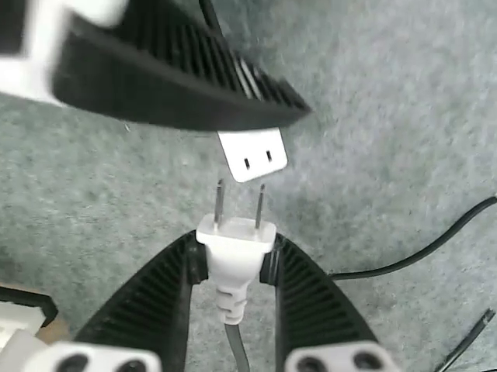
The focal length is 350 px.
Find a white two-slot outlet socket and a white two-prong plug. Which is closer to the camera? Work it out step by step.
White two-slot outlet socket: pixel (254, 153), depth ≈ 17.8 cm
White two-prong plug: pixel (237, 242), depth ≈ 11.2 cm
Depths: 11.2 < 17.8
Answer: white two-prong plug
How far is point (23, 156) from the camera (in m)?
0.18
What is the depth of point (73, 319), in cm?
22.1
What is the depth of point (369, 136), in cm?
20.3
